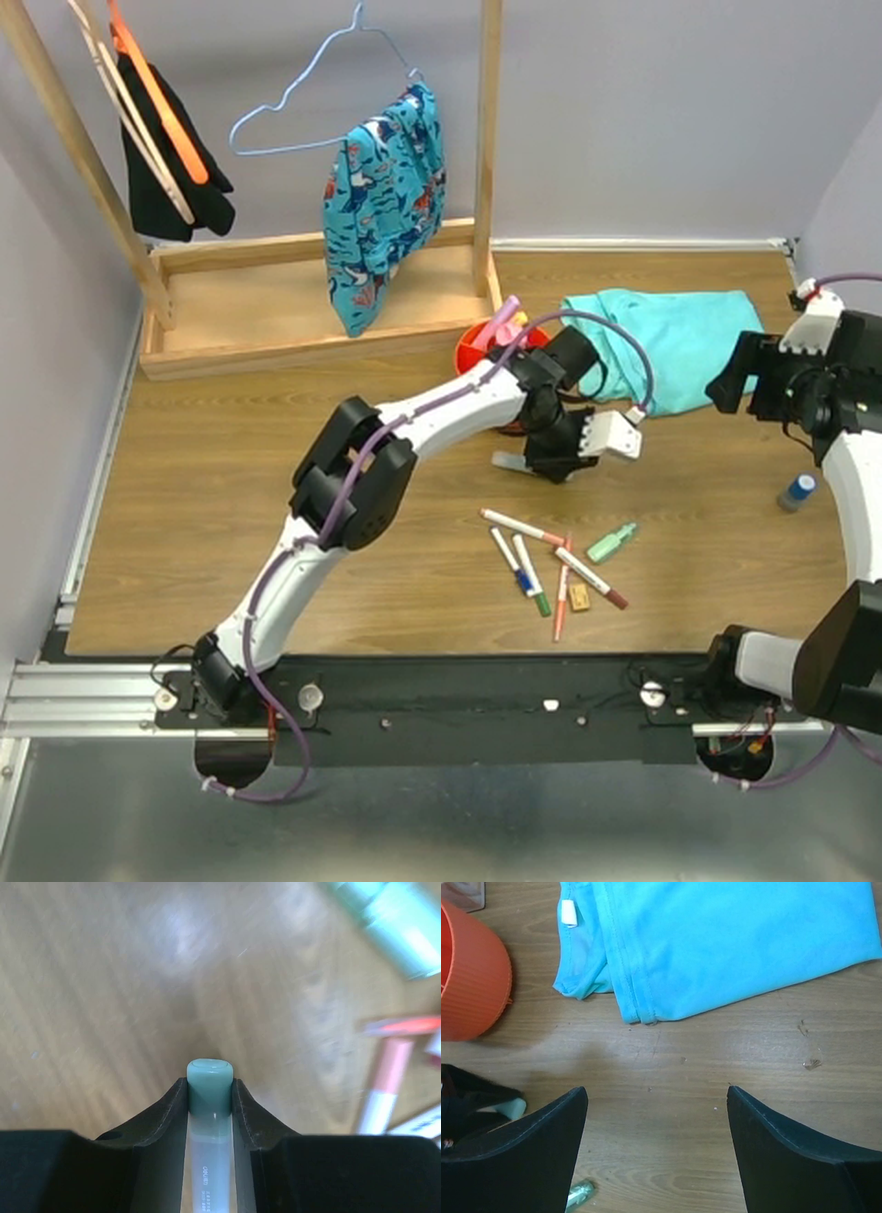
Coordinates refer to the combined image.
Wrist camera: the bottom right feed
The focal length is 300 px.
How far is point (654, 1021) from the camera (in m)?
0.309
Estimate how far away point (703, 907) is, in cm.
29.7
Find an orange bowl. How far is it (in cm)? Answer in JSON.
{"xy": [465, 969], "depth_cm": 26.9}
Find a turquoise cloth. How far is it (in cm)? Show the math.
Pixel: (726, 938)
Edge pixels: (561, 946), (881, 946)
Size in the image = 881 - 561 = 320 px
True size ≈ 32.6 cm
Depth = focal length × true size / size in the image = 300 × 32.6 / 320 = 30.6 cm
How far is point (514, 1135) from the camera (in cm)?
8.7
